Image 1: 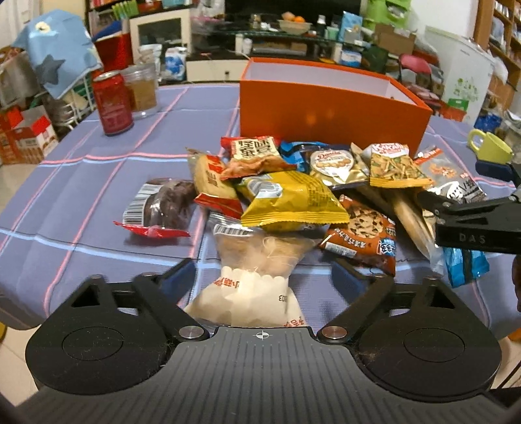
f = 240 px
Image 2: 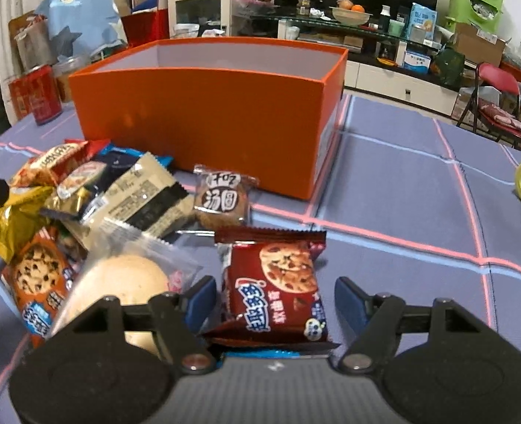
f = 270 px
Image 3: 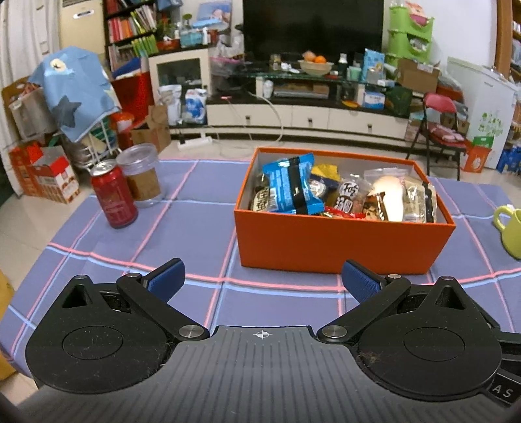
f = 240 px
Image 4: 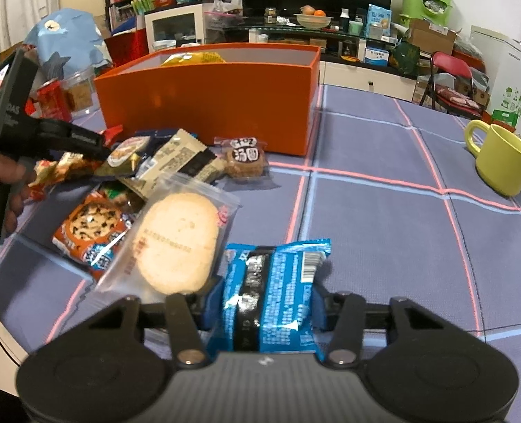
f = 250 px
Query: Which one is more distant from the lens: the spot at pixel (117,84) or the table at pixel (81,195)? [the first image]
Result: The spot at pixel (117,84).
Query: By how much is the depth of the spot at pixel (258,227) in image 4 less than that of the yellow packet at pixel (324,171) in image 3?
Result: 15.8 cm.
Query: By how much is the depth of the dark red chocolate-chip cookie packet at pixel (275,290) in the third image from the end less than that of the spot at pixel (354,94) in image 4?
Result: 32.4 cm.
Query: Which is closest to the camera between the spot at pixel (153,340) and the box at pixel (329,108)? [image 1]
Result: The spot at pixel (153,340).
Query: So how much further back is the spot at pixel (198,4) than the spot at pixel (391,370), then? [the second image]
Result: 134.2 cm.
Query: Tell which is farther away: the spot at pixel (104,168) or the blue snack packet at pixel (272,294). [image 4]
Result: The spot at pixel (104,168).
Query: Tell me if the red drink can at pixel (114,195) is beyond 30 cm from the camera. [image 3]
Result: Yes.
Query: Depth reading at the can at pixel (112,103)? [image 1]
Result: 33.9 cm.
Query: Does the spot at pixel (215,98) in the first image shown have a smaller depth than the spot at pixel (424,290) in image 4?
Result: No.
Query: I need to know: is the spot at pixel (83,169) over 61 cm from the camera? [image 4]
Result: No.
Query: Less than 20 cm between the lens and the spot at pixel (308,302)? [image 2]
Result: Yes.
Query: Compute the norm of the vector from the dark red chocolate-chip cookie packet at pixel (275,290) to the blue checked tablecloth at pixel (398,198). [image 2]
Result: 16.6 cm.
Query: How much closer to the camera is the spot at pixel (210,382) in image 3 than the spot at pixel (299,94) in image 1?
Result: 24.5 cm.
